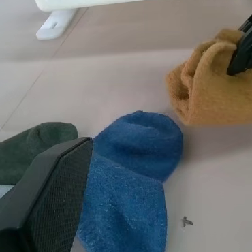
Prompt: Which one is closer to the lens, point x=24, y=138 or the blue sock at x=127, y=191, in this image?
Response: The blue sock at x=127, y=191

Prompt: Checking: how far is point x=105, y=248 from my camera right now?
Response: 17.2 cm

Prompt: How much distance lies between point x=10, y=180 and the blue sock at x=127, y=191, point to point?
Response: 11.3 cm

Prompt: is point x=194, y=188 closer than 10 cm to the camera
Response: No

